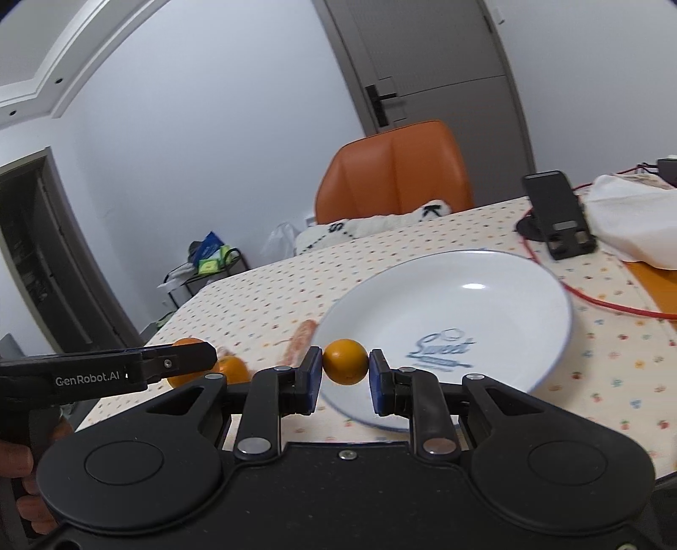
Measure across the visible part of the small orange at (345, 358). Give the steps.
Real size ~ 2.0 cm
Opposite edges: (345, 339), (345, 385)
Apparent size = 385 - 339 = 46 px
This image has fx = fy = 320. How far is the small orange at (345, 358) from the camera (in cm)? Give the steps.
Distance = focal length * real size / apparent size = 320 * 2.0 / 46 = 13.9 cm
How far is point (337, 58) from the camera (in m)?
1.355
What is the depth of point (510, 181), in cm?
153.6
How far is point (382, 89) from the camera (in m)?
1.413
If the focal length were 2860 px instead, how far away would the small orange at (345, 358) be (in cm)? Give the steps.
Distance = focal length * real size / apparent size = 2860 * 2.0 / 46 = 124.3 cm
